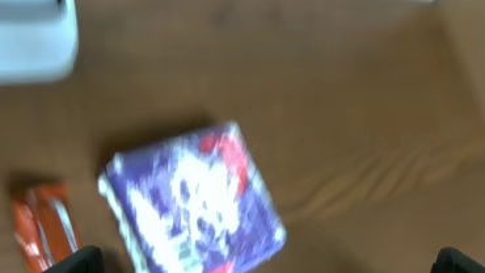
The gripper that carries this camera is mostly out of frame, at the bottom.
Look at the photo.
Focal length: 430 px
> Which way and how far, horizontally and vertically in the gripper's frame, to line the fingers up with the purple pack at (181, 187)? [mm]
left by 68 mm and down by 128 mm
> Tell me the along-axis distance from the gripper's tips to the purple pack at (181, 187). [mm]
216 mm
